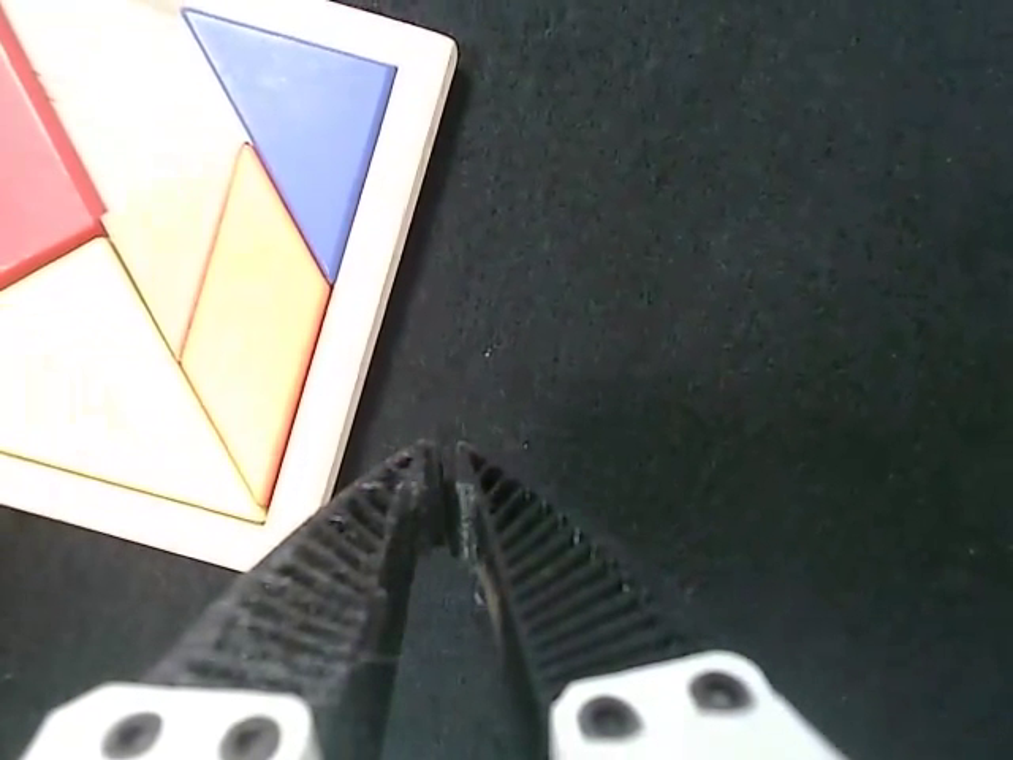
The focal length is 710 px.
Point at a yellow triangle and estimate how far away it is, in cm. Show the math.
Pixel: (100, 404)
Endpoints: (35, 459), (182, 376)
Size in pixels = √((182 - 35)² + (459 - 376)²) = 169 px
Physical size ≈ 3.6 cm
Depth = focal length · physical size / size in pixels = 710 · 3.6 / 169 = 15.1 cm
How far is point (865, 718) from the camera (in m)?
0.158
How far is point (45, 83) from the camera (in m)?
0.156
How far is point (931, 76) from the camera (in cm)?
16.4
